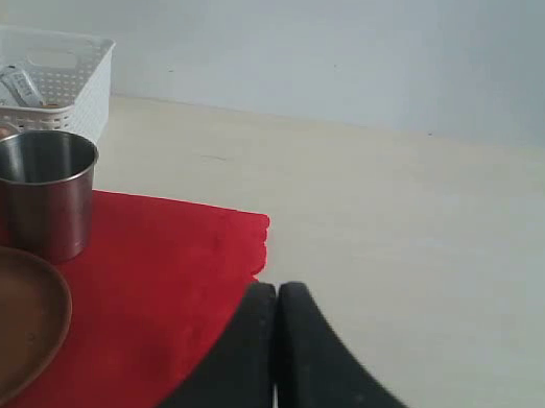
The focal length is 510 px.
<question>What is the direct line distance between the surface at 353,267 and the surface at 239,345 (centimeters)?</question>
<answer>approximately 36.9 centimetres</answer>
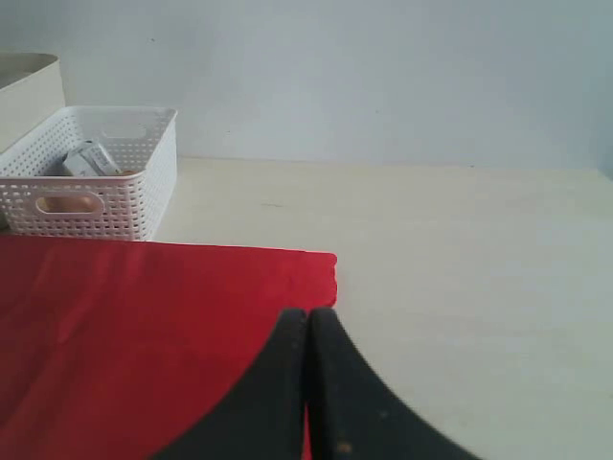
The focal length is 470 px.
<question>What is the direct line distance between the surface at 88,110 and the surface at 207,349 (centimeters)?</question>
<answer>approximately 40.1 centimetres</answer>
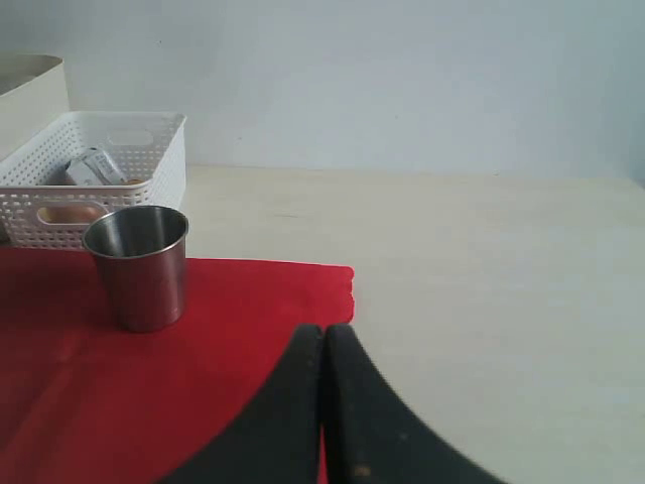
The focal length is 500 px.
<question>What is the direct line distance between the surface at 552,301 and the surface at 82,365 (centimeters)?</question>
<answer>approximately 39.5 centimetres</answer>
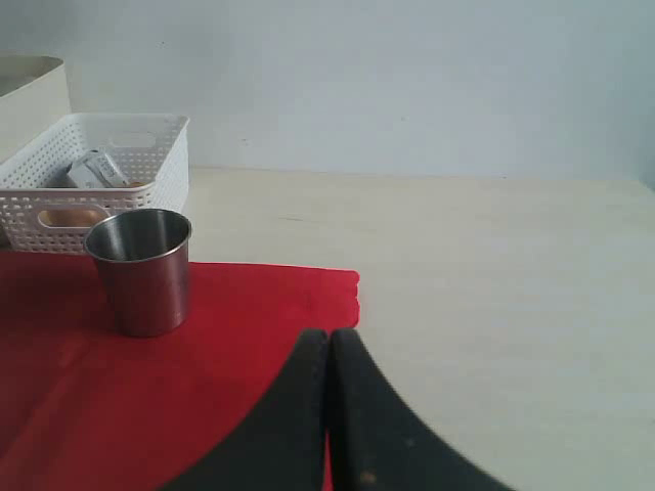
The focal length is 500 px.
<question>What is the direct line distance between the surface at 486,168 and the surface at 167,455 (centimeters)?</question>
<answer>approximately 53.6 centimetres</answer>
